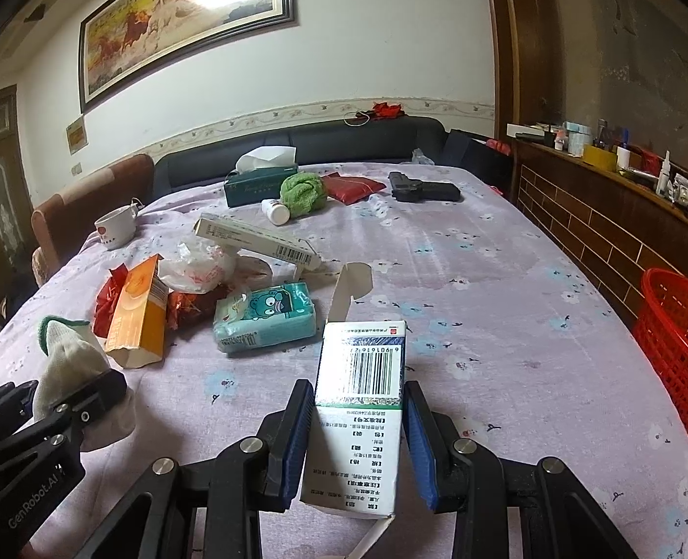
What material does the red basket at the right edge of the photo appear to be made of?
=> The red basket appears to be made of plastic.
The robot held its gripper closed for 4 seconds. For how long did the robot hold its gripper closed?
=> 4 seconds
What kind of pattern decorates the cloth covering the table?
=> Small scattered flowers
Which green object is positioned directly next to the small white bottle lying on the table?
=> A ball of green yarn-like material
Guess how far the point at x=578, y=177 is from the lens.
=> 62.3 cm
